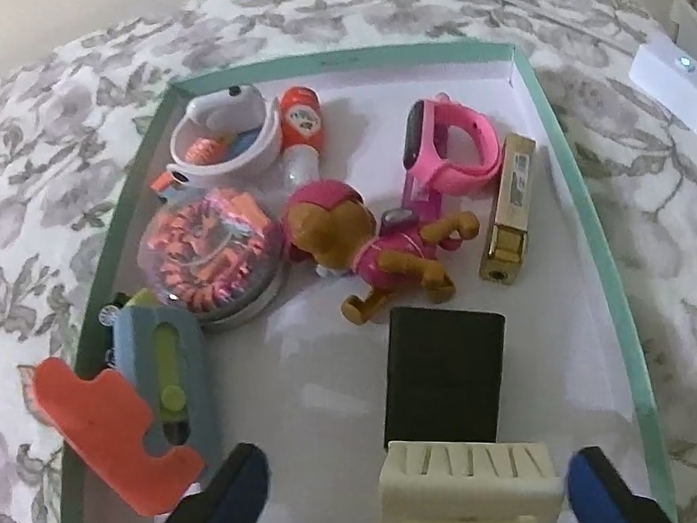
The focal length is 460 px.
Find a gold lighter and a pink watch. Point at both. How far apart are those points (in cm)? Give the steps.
Gold lighter: pixel (503, 258), depth ≈ 18.9 cm
Pink watch: pixel (428, 121), depth ≈ 20.6 cm
Offset in the image plane ≈ 7.7 cm
Depth offset = 20.6 - 18.9 = 1.7 cm
Distance = sqrt(offset in the image plane^2 + depth offset^2) = sqrt(7.7^2 + 1.7^2) = 7.9 cm
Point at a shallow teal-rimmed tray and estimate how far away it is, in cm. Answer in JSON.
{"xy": [366, 90], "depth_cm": 27.0}
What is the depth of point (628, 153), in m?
0.250
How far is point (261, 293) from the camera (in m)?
0.191
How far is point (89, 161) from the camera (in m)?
0.262
